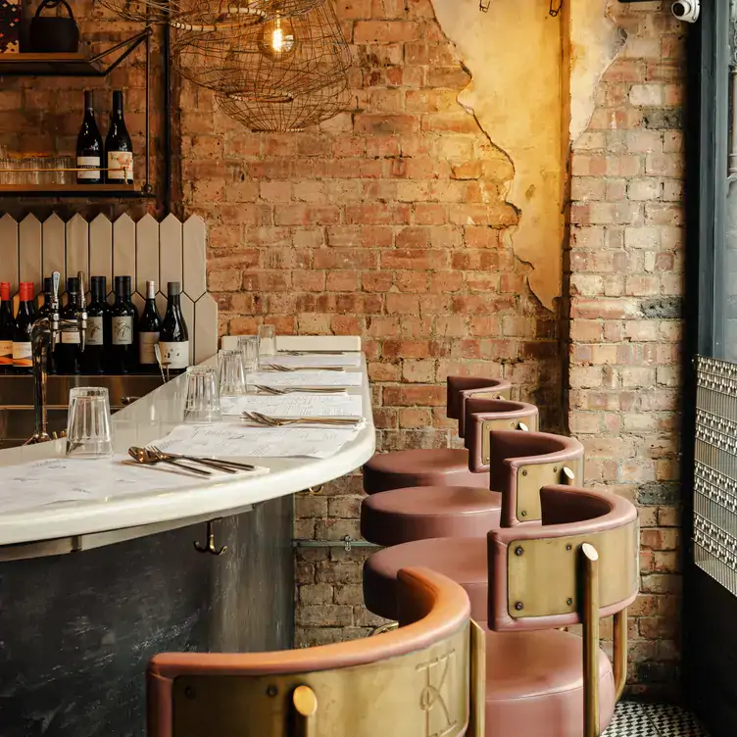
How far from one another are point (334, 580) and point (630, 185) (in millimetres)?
1914

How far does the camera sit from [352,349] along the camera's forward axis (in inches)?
147

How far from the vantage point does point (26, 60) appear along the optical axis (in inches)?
138

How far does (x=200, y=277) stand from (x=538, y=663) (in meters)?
2.54

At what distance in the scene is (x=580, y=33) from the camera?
3.44m

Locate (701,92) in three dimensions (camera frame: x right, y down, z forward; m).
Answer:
(1.19, -0.99, 3.34)

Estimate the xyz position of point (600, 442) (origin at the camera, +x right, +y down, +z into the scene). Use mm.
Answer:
(869, 278, 3498)

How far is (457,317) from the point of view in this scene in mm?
3748

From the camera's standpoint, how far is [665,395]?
3469 millimetres

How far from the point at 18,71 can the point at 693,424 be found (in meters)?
2.94

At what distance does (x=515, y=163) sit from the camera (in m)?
3.73

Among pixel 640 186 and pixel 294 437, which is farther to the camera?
pixel 640 186

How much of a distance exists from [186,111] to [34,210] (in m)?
0.75

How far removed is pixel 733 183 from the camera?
10.3 ft

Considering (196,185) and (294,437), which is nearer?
(294,437)

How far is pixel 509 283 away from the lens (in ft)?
12.3

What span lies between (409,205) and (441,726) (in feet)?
9.73

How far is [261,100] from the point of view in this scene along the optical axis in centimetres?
288

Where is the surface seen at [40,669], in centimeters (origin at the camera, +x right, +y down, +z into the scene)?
(-44, 40, 125)

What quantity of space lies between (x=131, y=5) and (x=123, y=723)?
3.20 metres

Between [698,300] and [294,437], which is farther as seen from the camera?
[698,300]
